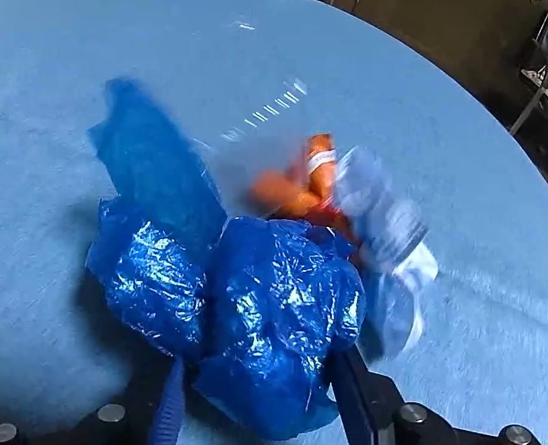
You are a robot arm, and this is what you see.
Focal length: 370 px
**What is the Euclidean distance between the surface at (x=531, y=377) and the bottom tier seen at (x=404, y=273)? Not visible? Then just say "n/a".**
n/a

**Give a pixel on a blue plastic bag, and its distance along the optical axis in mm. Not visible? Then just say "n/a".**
(x=259, y=312), 94 millimeters

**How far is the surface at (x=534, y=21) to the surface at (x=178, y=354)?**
2720 millimeters

